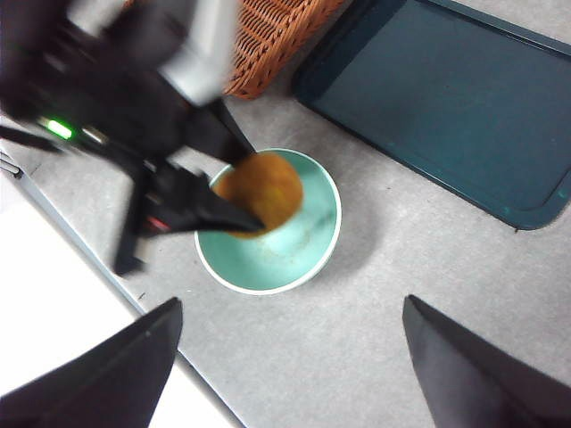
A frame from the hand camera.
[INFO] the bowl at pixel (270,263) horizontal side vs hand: left
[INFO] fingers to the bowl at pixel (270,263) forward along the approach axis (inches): 8.3
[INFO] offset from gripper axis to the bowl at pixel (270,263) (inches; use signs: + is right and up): -0.8, -3.9
